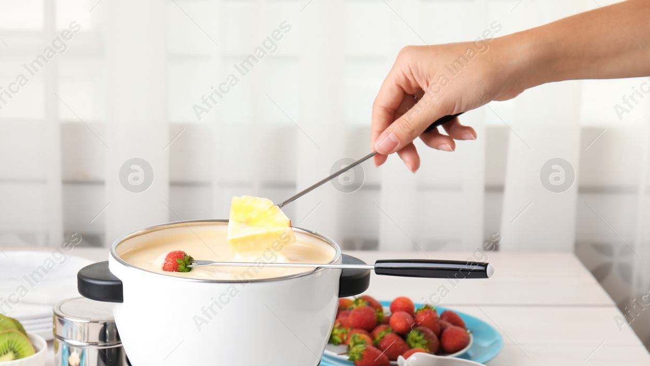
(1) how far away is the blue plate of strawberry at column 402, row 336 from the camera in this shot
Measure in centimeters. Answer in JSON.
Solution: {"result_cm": 119.7}
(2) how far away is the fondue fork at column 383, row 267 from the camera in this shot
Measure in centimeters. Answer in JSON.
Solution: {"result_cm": 86.8}
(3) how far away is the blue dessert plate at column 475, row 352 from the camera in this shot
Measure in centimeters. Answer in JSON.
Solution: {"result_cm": 119.5}
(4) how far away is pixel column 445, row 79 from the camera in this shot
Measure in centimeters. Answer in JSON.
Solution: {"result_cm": 105.0}
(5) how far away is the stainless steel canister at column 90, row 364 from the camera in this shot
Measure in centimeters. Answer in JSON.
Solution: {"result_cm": 104.9}
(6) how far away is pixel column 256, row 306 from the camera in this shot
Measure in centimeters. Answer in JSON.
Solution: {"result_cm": 85.2}
